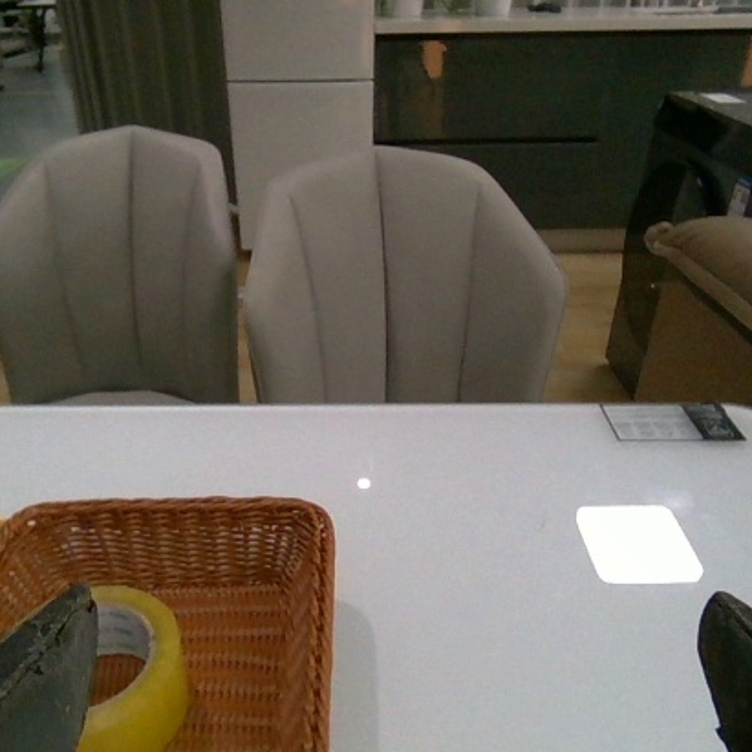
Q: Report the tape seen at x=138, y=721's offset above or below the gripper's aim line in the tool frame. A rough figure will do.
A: In the tool frame, the vertical correction needed to align with the tape seen at x=138, y=721 is 27 centimetres down.
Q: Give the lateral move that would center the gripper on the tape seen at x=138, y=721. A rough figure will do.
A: Roughly 12 centimetres left for the tape seen at x=138, y=721.
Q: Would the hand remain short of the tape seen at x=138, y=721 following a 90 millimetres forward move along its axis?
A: Yes.
